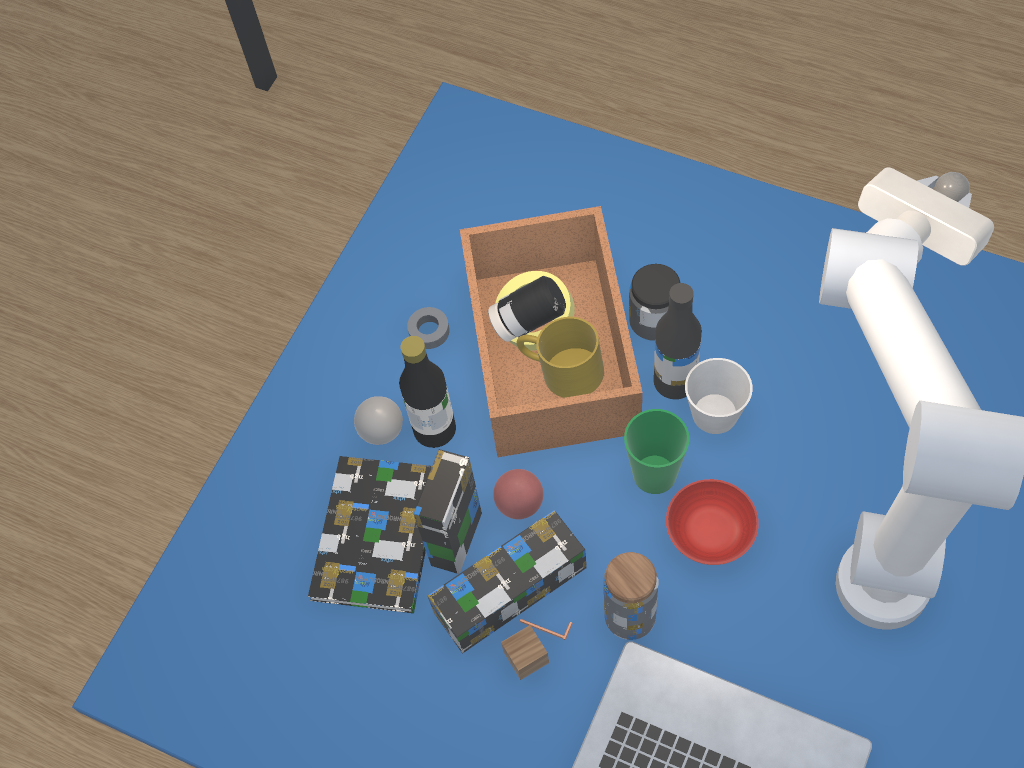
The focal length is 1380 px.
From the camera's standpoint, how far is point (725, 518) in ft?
5.97

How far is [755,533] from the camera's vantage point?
1778 millimetres

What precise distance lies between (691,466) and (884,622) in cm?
32.4

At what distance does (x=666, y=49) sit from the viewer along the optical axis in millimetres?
3046

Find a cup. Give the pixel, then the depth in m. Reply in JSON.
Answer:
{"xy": [656, 447], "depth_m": 1.852}

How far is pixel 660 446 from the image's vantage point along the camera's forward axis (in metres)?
1.85

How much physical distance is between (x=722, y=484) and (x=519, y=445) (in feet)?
0.91

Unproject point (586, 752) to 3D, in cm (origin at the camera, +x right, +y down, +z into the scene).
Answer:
(9.1, 44.9, 168.1)

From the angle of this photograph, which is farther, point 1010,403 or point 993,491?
point 1010,403

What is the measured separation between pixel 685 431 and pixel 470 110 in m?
0.70

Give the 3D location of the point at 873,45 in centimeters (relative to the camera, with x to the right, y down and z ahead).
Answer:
(79.0, -73.9, 301.1)

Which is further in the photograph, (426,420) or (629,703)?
(426,420)

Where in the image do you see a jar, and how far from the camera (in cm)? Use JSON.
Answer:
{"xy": [630, 595], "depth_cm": 162.5}

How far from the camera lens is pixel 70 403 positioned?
272.7cm

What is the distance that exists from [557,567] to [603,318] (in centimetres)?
41.1

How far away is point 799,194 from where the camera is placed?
6.754ft

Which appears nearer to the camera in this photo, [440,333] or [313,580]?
[313,580]

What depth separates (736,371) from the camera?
6.072 ft

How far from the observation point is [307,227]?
2.89 metres
